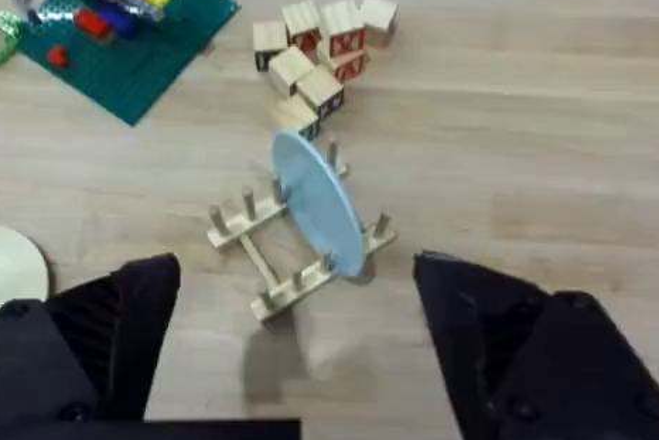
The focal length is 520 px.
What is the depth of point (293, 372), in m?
0.39
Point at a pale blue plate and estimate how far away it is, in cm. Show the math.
Pixel: (320, 207)
Endpoints: (282, 130), (354, 275)
Apparent size = sqrt((354 - 282)**2 + (275 - 130)**2) = 162 px
Actual size ~ 10.9 cm
Depth = focal length * actual size / apparent size = 520 * 10.9 / 162 = 35.0 cm
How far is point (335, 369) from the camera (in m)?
0.39
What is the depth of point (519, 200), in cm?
42.9
